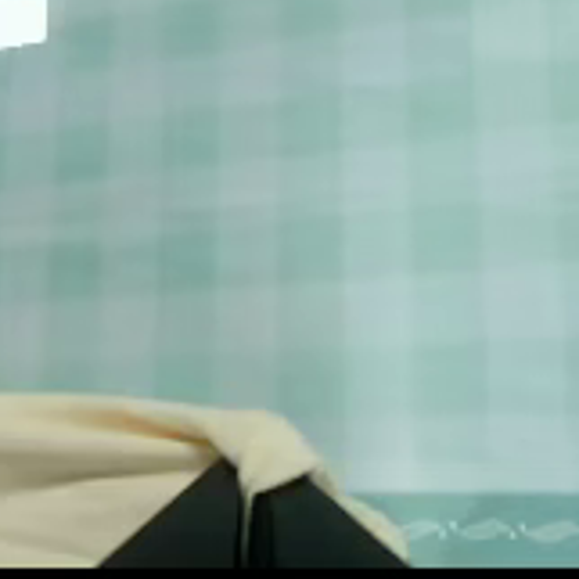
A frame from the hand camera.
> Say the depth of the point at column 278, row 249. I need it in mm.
505
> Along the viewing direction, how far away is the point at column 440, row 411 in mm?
456
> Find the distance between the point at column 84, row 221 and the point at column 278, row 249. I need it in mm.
136
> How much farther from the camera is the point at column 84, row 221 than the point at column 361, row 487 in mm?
85
